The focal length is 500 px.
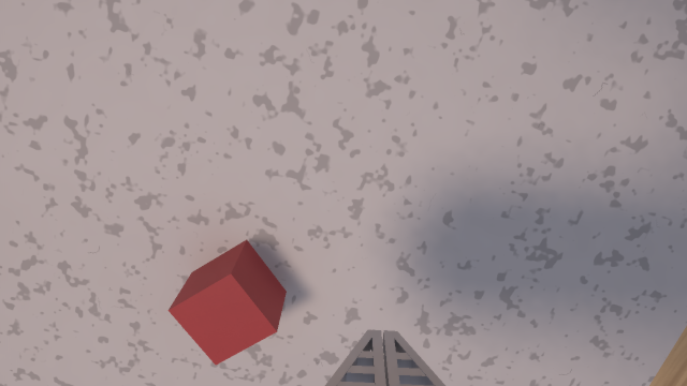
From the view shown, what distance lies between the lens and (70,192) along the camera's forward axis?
8.31 inches

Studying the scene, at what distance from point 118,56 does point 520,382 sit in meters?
0.231

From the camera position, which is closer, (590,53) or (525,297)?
(590,53)

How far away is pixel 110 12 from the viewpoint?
0.611ft

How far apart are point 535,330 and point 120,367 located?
0.199 m

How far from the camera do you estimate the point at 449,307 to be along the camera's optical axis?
22.7 cm

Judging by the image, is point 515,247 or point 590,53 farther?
point 515,247

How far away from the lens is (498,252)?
0.714ft

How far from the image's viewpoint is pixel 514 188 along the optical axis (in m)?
0.208

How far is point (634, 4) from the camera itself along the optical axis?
0.183 metres

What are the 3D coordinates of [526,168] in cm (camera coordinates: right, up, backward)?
(7.6, 1.0, -20.5)

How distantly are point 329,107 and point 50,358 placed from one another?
0.600 feet

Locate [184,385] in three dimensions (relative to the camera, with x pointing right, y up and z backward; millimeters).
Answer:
(-79, -95, -245)

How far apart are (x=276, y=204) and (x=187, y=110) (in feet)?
0.172

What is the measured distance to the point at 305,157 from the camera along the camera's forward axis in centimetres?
20.4

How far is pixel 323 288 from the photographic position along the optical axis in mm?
225
